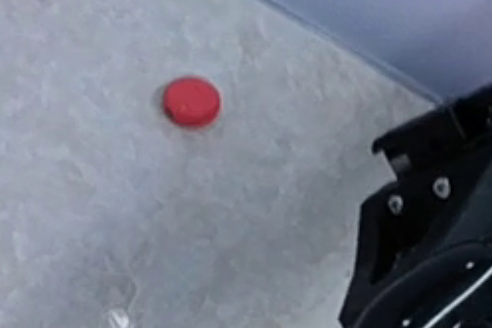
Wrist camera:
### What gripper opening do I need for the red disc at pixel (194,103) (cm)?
Maybe 4.6 centimetres.

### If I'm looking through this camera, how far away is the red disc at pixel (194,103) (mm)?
Approximately 560 millimetres.

